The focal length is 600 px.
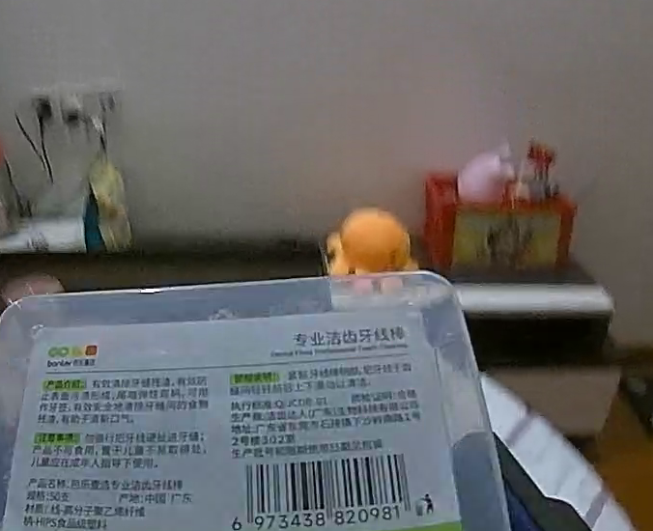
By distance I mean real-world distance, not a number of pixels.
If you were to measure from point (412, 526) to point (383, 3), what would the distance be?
1.336 meters

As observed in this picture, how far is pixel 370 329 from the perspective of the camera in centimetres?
9.8

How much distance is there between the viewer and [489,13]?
49.79 inches

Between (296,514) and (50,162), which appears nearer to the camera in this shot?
(296,514)

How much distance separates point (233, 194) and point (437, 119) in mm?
521

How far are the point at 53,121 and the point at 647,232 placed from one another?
1.588m

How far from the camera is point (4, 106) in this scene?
130.5 centimetres

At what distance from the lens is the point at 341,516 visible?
0.078 meters

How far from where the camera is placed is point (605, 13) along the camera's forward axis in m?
1.260

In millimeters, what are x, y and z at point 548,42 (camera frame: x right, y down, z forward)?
(547, -525, 1292)

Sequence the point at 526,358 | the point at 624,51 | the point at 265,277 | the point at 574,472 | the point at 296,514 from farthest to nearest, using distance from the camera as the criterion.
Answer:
the point at 624,51 > the point at 526,358 > the point at 265,277 > the point at 574,472 > the point at 296,514

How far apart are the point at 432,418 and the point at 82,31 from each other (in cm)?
142.0

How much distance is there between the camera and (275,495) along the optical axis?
0.079 m

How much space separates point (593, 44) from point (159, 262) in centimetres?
127.5

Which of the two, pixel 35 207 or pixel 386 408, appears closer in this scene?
pixel 386 408

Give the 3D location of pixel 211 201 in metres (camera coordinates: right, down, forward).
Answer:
(-0.279, -0.157, 1.426)

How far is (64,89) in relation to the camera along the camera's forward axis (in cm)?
129.9

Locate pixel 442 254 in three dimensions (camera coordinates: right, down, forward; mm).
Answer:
(253, -24, 1276)

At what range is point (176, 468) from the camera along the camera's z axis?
0.266 feet

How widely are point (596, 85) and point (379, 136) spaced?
0.578 metres

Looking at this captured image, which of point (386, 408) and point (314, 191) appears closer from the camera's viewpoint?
point (386, 408)

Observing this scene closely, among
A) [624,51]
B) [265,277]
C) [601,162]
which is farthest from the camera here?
[601,162]

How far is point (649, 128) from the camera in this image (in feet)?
4.510
